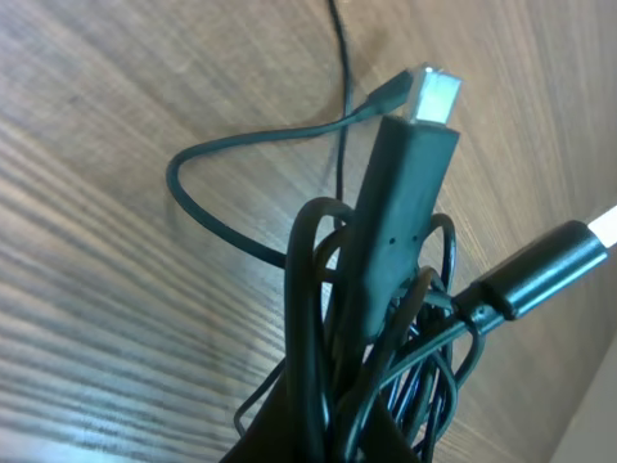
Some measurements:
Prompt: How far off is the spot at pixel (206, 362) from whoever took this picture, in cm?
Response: Approximately 21.1 cm.

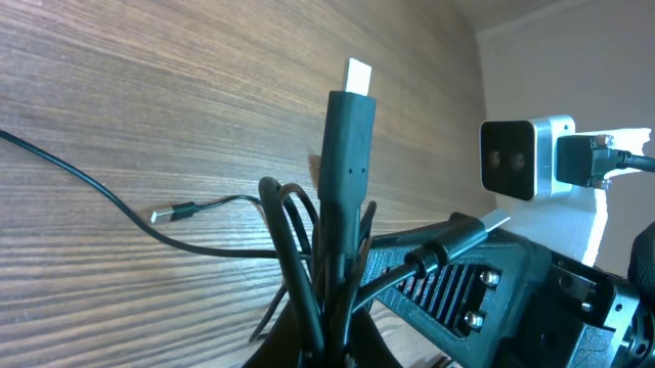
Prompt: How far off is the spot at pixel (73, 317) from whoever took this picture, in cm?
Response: Approximately 19.2 cm.

